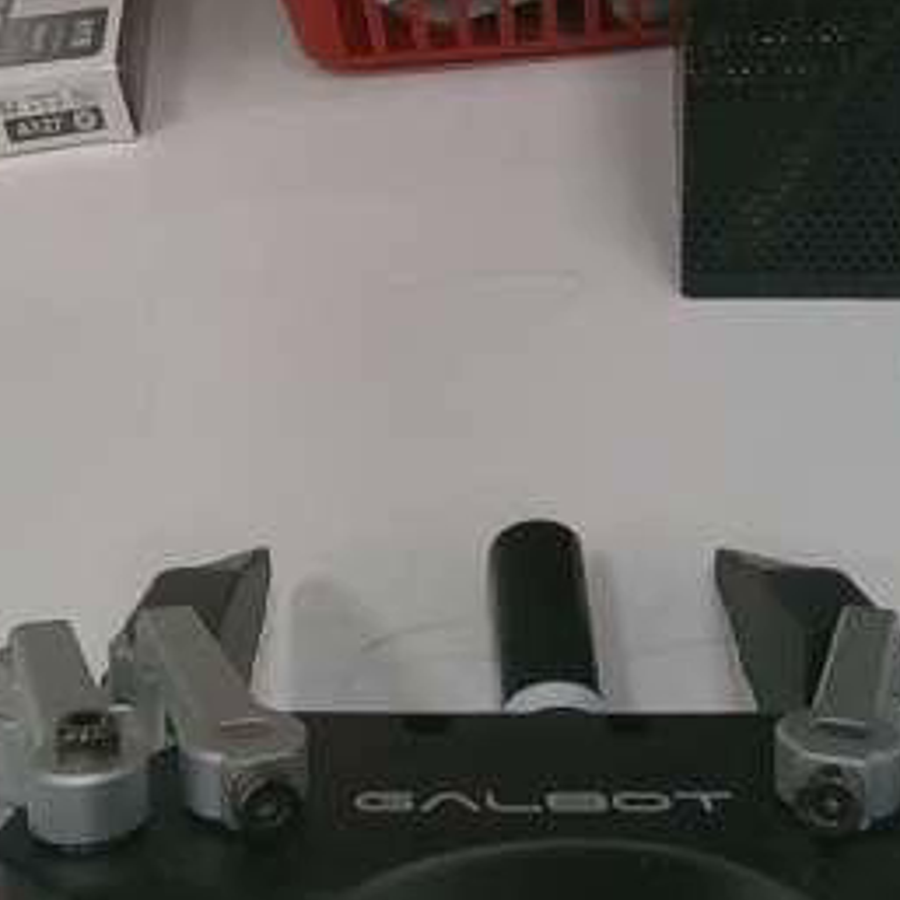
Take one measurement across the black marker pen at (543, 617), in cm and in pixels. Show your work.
Physical size ≈ 1.3 cm
Edges: (500, 624), (586, 612)
Size in pixels = √((586 - 500)² + (624 - 612)²) = 87 px
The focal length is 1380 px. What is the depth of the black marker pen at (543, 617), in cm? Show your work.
Distance = focal length × physical size / size in pixels = 1380 × 1.3 / 87 = 20.6 cm
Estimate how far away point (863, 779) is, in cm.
12.2
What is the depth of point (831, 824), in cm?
12.3
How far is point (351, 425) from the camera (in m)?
0.266
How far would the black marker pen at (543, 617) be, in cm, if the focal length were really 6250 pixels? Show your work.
Distance = focal length × physical size / size in pixels = 6250 × 1.3 / 87 = 93.4 cm
